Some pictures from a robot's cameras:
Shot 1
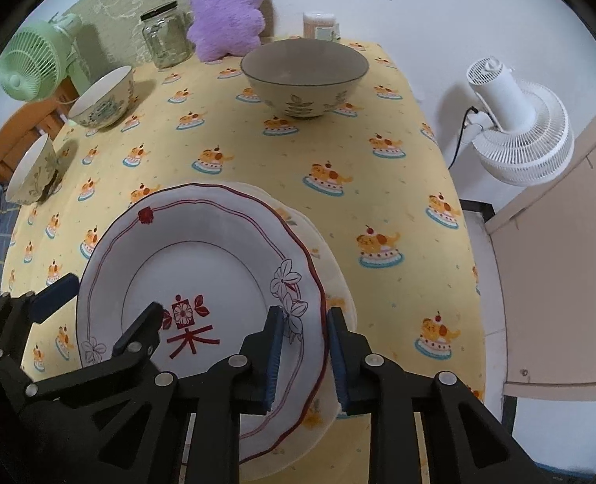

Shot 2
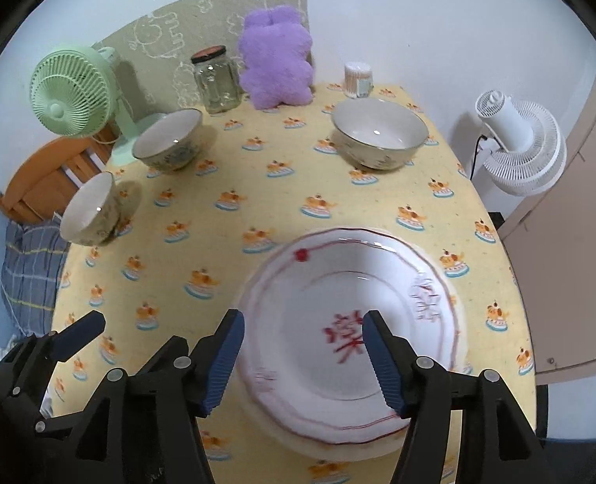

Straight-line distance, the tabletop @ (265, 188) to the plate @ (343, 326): 20.5 cm.
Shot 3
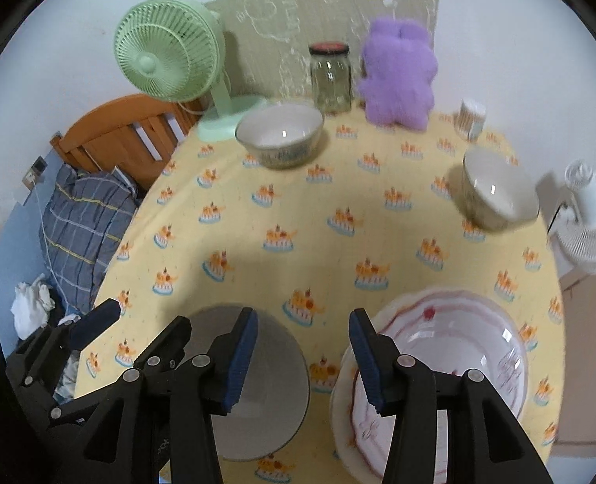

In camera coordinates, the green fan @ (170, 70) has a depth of 25.8 cm.
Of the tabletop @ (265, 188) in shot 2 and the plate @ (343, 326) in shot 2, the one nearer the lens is the plate.
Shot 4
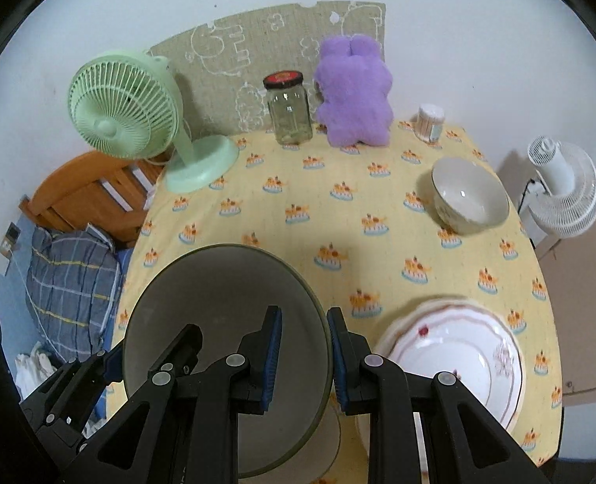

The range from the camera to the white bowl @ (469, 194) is 30.5 cm.
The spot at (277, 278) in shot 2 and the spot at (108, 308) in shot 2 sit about 25.6 cm from each other.
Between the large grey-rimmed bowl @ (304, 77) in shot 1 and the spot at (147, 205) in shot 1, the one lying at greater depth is the large grey-rimmed bowl @ (304, 77) in shot 1.
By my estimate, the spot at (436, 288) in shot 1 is 17.6 cm from the camera.
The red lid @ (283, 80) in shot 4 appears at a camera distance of 35.2 cm.
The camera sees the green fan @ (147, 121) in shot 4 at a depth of 25.9 cm.
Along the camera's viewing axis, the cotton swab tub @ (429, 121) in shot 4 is 38.5 cm out.
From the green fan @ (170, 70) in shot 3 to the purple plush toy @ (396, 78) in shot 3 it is 36.0 cm.
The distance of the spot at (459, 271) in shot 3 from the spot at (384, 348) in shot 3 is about 22.7 cm.
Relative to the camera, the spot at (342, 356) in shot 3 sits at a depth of 21.8 cm.
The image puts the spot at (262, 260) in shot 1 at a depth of 14.3 cm.
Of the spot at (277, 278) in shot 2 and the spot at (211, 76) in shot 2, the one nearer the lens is the spot at (277, 278) in shot 2.
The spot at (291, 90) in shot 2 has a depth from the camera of 38.8 cm.
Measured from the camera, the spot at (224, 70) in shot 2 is 36.8 cm away.
